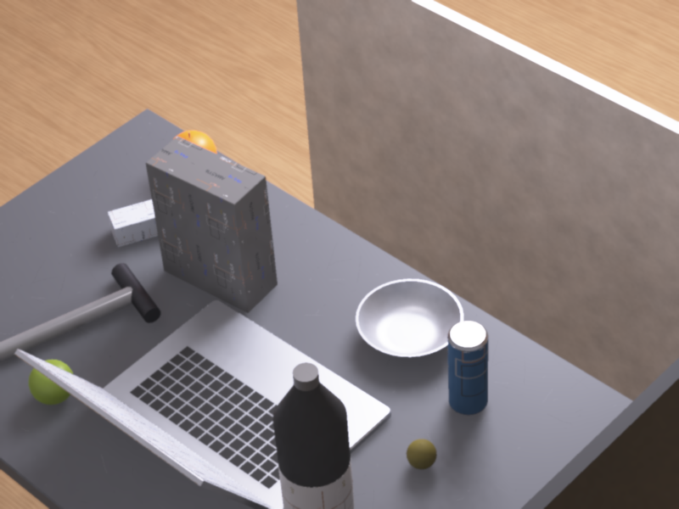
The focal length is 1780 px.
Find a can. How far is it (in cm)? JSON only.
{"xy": [468, 367], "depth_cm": 232.1}
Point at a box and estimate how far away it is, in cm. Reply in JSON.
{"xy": [213, 223], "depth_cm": 246.4}
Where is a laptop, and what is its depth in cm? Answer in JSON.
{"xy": [215, 402], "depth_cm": 241.5}
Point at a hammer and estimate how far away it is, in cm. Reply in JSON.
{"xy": [88, 313], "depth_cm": 253.8}
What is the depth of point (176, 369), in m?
2.463
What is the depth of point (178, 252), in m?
2.566
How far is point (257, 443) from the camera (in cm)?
236.0
